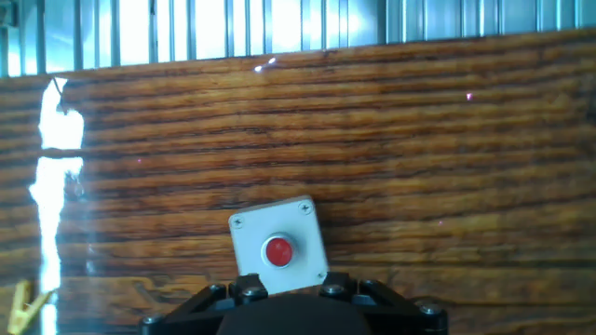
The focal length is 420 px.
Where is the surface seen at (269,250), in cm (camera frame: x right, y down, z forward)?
(-2.5, 7.0, 33.6)

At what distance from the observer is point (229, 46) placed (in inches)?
16.92

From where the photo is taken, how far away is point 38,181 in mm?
434

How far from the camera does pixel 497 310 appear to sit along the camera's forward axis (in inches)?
16.81

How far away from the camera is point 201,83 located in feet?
1.406

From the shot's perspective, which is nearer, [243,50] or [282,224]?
[282,224]

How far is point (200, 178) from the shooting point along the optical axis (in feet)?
1.409

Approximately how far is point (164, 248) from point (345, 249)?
18.5 cm

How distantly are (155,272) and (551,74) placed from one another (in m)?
0.445

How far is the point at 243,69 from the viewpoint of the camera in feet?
1.402

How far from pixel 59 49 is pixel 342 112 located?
29.6cm

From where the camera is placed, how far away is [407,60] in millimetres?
424

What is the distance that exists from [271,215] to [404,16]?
24.4cm

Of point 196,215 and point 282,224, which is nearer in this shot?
point 282,224

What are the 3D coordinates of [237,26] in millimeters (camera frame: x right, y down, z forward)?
(-64, -140, 430)

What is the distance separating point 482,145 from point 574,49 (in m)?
0.130

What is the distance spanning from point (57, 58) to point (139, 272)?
0.235 m

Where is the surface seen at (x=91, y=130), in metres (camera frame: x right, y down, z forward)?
(-0.213, -0.034, 0.431)

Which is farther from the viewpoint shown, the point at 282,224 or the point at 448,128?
the point at 448,128

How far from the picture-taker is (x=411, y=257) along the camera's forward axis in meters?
0.428

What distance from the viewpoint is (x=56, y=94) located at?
432 mm
